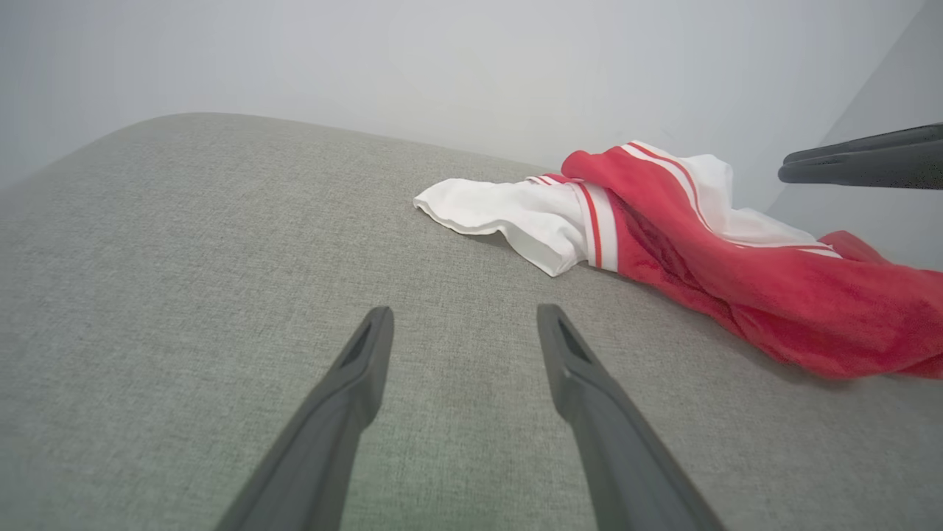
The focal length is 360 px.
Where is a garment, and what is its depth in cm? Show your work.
Location: (663, 244)
Edge pixels: (674, 299), (725, 162)
Size in pixels = sqrt((725 - 674)^2 + (299 - 162)^2) = 146 px
Real size: about 9.4 cm
Depth = focal length * real size / size in pixels = 360 * 9.4 / 146 = 23.2 cm
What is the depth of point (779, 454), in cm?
17.0
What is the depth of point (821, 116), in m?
0.54
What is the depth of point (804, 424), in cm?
18.4
